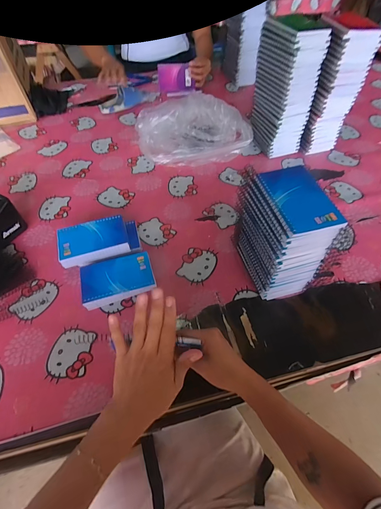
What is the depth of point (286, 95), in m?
0.667
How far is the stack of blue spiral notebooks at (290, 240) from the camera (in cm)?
47.8
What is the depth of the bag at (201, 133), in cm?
76.6
